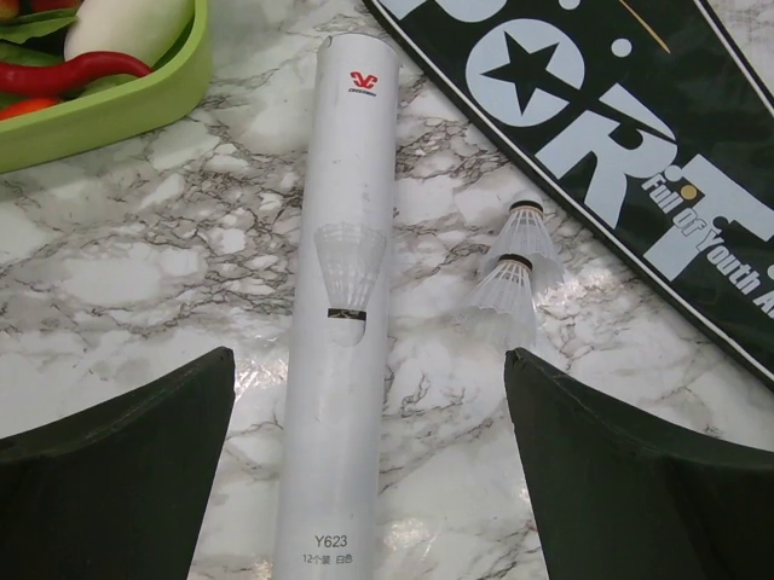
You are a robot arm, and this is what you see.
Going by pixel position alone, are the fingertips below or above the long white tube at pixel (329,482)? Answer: above
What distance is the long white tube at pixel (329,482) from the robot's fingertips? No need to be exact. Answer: approx. 7 inches
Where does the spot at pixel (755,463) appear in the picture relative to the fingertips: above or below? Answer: below
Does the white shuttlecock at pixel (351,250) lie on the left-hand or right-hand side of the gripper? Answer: left
